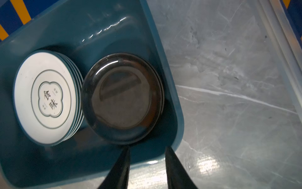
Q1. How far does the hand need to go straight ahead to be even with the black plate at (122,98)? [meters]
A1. 0.112 m.

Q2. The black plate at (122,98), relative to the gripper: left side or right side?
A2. Left.

